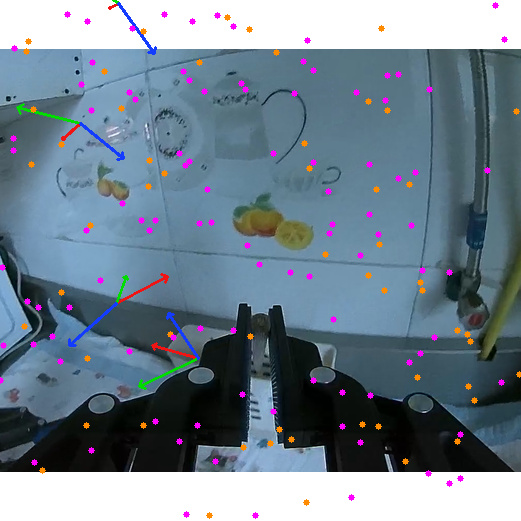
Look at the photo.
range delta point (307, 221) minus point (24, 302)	-0.242 m.
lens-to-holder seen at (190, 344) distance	0.407 m.
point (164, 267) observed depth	0.466 m.
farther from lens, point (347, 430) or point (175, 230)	Point (175, 230).
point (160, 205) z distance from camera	0.418 m.
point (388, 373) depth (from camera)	0.402 m.
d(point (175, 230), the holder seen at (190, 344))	0.156 m.
